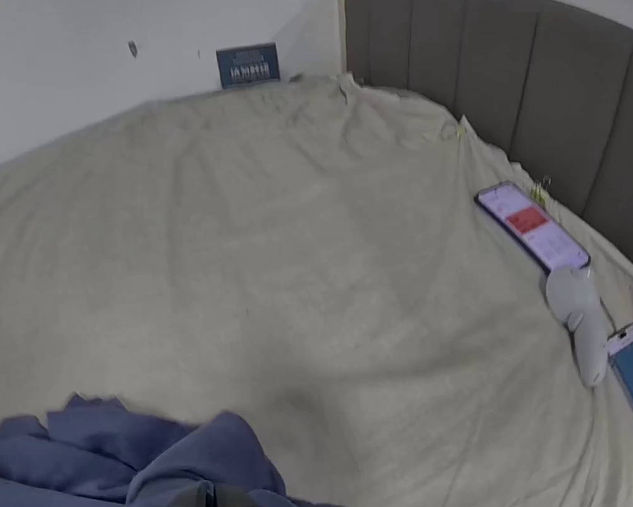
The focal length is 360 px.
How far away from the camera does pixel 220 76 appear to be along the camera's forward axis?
0.967 m

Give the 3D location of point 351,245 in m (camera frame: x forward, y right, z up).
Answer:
(0.384, 0.038, 0.009)

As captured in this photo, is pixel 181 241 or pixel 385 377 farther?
pixel 181 241

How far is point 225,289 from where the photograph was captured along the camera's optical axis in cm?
33.2

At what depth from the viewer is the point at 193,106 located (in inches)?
31.88

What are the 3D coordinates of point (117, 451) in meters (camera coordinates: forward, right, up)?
(0.178, -0.125, -0.126)

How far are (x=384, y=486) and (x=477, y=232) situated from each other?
1.016ft

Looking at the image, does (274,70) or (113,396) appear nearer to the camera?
(113,396)

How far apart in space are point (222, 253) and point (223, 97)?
2.102ft

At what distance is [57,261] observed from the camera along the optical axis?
35.8 cm

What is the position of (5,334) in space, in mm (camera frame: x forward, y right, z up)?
(269, -324, -71)

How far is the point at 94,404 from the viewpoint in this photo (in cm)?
21.9

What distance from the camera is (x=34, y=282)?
1.078 ft

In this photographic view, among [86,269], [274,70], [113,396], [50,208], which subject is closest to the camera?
[113,396]

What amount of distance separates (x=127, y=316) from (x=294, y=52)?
99.0 centimetres

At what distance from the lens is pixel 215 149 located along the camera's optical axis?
577 mm

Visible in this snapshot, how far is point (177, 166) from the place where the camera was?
532 mm

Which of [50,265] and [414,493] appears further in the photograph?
[50,265]

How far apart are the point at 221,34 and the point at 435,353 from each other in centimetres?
99.3

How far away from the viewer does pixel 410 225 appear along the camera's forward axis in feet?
1.357

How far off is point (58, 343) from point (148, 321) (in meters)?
0.095

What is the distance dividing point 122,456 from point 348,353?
191 millimetres

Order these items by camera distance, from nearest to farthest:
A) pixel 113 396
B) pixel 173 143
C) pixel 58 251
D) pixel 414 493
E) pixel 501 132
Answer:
pixel 414 493 → pixel 113 396 → pixel 58 251 → pixel 501 132 → pixel 173 143
